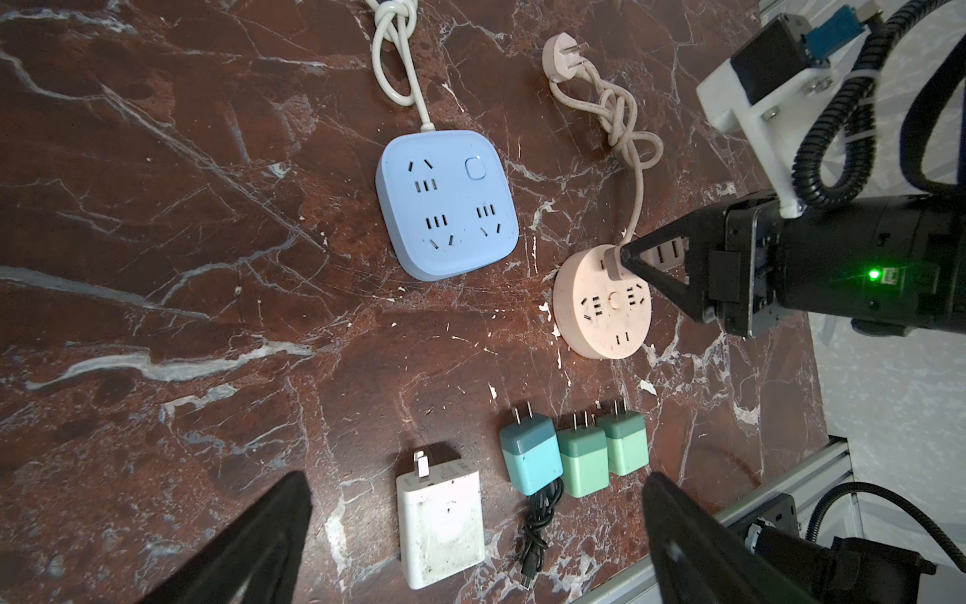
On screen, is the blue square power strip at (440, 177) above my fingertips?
Yes.
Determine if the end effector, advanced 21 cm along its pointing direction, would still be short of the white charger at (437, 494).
No.
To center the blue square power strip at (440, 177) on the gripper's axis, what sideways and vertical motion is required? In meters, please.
0.026 m left / 0.052 m up.
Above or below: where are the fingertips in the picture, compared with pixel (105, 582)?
Above.
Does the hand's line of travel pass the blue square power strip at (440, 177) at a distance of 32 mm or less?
No.
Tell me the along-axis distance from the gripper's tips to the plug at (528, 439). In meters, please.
0.129 m.
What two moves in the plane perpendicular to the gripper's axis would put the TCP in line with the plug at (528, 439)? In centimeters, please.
3.9 cm right / 12.0 cm down.
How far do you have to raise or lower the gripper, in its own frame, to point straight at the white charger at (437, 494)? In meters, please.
0.118 m down.
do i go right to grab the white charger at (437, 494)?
No.
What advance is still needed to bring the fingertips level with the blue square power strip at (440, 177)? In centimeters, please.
19.8 cm.
